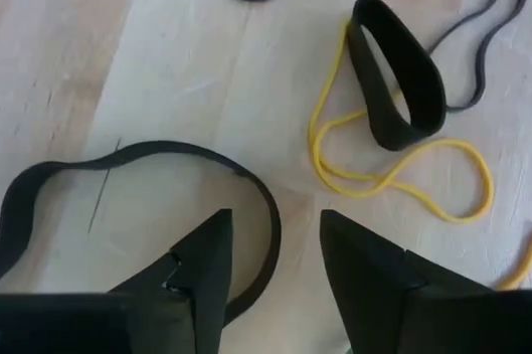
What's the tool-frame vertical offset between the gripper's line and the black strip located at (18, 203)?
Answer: 5 mm up
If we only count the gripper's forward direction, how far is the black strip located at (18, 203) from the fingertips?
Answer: 8 mm
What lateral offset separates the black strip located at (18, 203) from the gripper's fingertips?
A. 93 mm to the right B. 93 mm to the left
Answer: B
